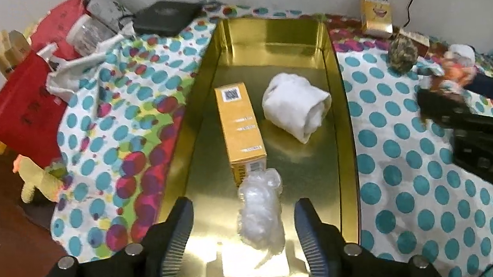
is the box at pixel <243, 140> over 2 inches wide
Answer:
no
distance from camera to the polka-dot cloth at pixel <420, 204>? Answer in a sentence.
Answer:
The camera is 7.9 inches from the polka-dot cloth at pixel <420, 204>.
